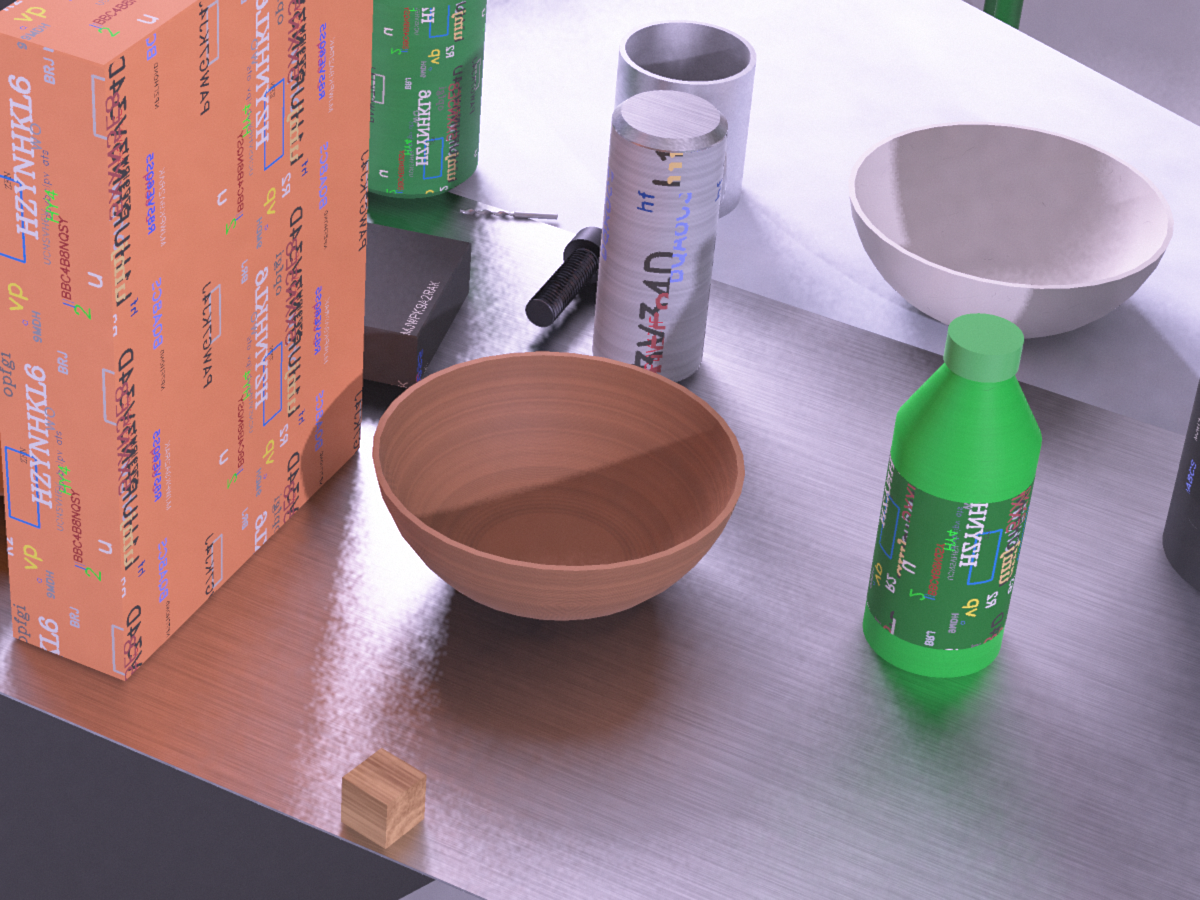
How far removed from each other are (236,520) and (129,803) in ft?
2.568

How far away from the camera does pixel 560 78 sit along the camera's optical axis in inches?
62.07

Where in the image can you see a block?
(383,798)

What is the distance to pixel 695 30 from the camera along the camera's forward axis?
1.466 meters

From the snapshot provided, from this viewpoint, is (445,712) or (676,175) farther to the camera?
(676,175)

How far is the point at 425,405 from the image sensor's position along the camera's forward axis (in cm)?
121.8

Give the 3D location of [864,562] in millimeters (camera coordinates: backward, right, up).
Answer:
(-1231, 116, -49)

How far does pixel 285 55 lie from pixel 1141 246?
19.95 inches

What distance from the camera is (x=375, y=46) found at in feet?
4.598

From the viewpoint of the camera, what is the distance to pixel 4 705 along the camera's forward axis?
1785 millimetres

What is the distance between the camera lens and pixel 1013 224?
145.4 cm

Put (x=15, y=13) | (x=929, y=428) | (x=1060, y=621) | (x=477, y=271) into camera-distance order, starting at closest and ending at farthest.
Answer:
(x=15, y=13) → (x=929, y=428) → (x=1060, y=621) → (x=477, y=271)

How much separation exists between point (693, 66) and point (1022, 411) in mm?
424

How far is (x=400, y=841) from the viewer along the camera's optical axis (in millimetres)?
1067

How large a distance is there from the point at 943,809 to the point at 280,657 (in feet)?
0.903

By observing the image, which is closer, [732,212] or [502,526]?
[502,526]

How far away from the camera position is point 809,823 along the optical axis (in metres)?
1.092

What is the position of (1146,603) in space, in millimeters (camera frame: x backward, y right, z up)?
(-1221, 237, -67)
